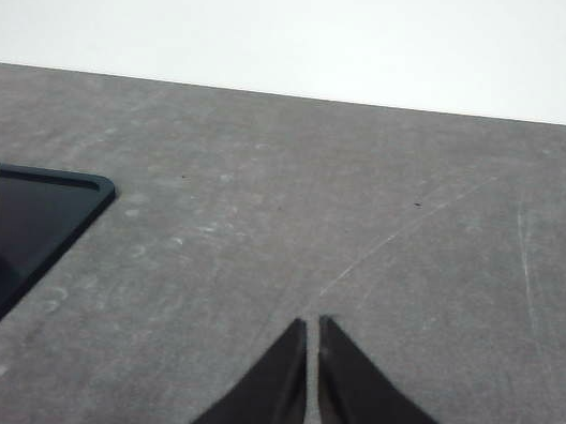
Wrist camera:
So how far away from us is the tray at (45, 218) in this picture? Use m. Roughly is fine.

Its depth is about 0.39 meters.

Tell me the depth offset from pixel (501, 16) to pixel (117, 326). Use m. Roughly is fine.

My estimate is -0.32 meters.

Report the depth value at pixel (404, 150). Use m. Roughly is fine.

Pixel (404, 150) sits about 0.56 meters away.

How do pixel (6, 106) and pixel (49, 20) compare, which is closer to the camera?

I'd say pixel (6, 106).

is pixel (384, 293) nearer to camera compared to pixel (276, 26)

yep

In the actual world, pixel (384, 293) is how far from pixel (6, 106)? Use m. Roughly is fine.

I'd say 0.51 meters.

